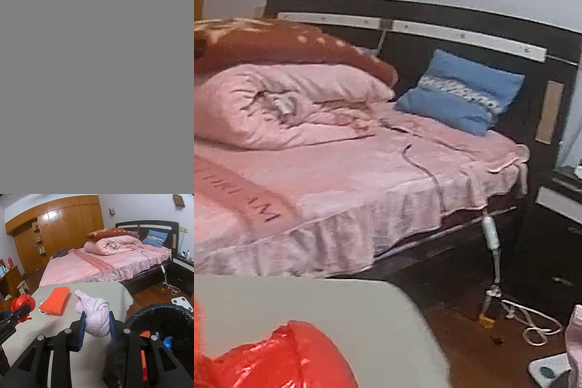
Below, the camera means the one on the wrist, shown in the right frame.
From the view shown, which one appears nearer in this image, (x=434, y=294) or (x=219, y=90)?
(x=219, y=90)

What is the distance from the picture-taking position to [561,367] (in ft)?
4.16

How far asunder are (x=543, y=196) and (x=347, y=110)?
720 millimetres

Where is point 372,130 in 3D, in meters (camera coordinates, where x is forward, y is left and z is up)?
(1.530, 0.047, 0.215)

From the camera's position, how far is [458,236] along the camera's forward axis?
1.37 meters

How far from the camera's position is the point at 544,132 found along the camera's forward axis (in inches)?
70.93

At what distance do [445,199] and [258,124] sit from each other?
1.821ft

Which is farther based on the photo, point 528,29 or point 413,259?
point 528,29

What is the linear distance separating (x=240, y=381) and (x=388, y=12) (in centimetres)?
232.3

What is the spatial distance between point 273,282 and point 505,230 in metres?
1.29

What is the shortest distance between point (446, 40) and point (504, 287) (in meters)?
1.11

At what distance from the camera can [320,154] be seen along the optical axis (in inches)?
47.64

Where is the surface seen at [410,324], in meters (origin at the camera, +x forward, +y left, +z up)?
(0.460, -0.025, -0.133)

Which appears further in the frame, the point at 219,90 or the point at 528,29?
the point at 528,29

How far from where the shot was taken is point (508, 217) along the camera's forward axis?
1.64m

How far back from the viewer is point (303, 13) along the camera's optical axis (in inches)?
99.46

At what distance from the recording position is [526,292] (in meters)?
1.60

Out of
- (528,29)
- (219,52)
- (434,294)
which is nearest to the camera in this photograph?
(219,52)

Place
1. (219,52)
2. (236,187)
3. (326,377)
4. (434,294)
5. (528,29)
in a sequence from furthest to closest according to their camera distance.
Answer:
(528,29) → (434,294) → (219,52) → (236,187) → (326,377)

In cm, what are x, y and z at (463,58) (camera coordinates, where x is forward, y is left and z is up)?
(192.7, -35.0, 59.4)

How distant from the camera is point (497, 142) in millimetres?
1726

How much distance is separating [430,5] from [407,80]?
401mm

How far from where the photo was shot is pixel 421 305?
138.1 cm
